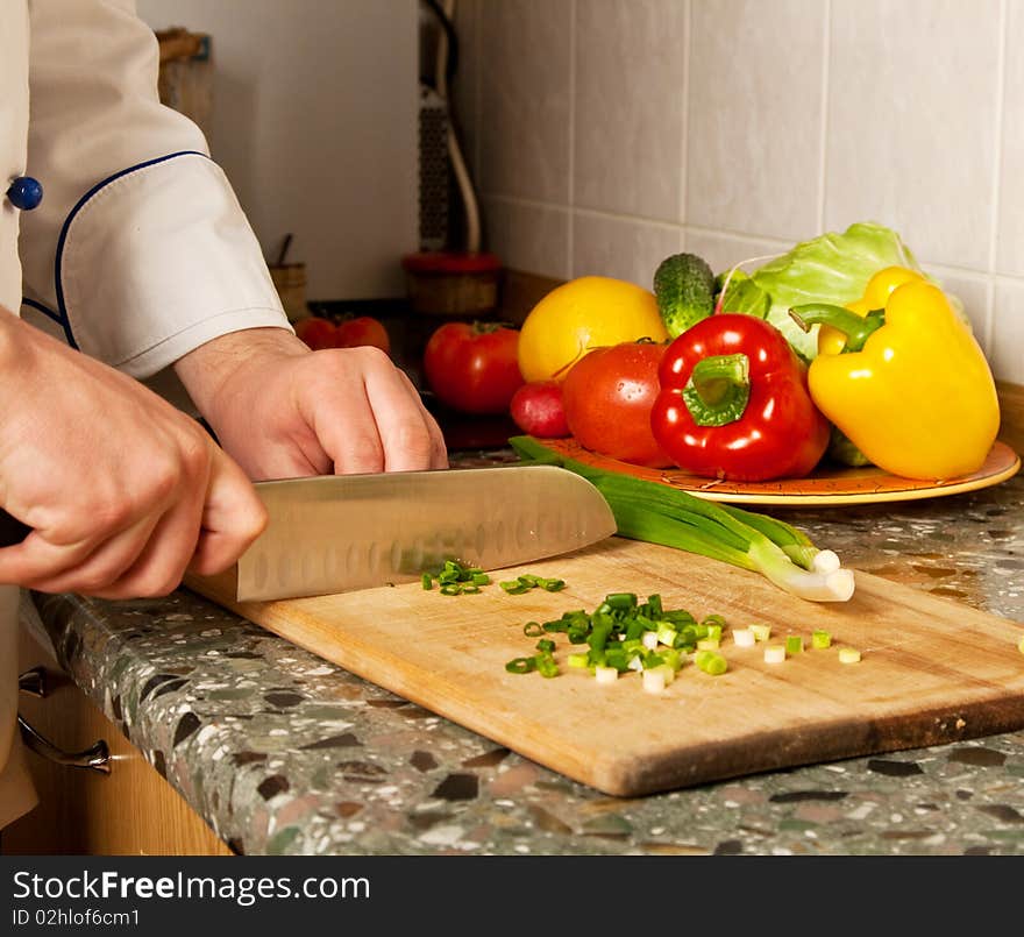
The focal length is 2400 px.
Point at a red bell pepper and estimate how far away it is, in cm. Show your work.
Location: (737, 403)
Opposite edges: (672, 342), (809, 473)
Span in the image = √((809 − 672)² + (473 − 342)²) = 190 px
Actual span ≈ 9.8 cm
Distance = focal length × actual span / span in the image = 2400 × 9.8 / 190 = 123.8 cm
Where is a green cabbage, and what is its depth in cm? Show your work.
Location: (816, 277)
Opposite edges: (723, 310), (904, 245)
Span in the image = √((904 − 723)² + (310 − 245)²) = 192 px
Actual span ≈ 10.8 cm
Distance = focal length × actual span / span in the image = 2400 × 10.8 / 192 = 135.0 cm
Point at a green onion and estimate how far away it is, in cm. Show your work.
Location: (709, 530)
Opposite edges: (509, 441), (853, 588)
Span in the image = √((853 − 509)² + (588 − 441)²) = 374 px
Actual span ≈ 17.2 cm
Distance = focal length × actual span / span in the image = 2400 × 17.2 / 374 = 110.4 cm
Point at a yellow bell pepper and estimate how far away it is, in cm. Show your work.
Location: (908, 384)
Opposite edges: (824, 305), (980, 466)
Span in the image = √((980 − 824)² + (466 − 305)²) = 224 px
Actual span ≈ 11.5 cm
Distance = focal length × actual span / span in the image = 2400 × 11.5 / 224 = 123.2 cm
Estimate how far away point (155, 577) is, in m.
0.979
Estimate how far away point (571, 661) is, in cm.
96.5
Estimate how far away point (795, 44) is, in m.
1.520
